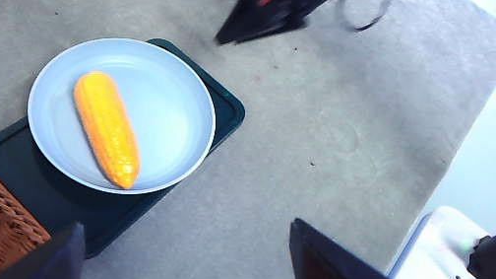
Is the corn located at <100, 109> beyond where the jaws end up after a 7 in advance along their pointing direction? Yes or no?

yes

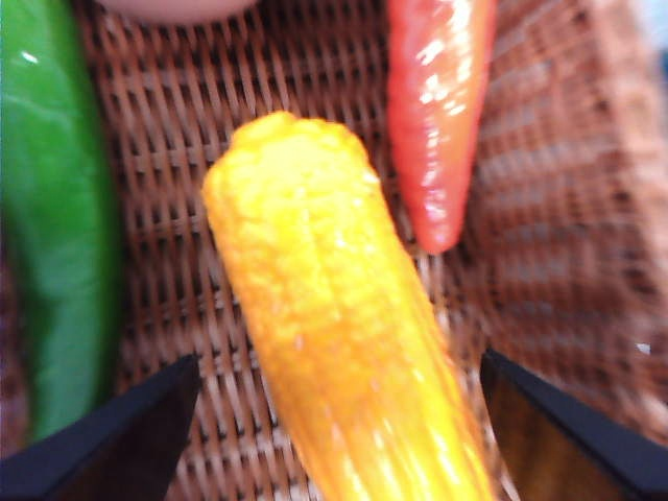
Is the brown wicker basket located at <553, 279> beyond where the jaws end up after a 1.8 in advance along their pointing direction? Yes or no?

no

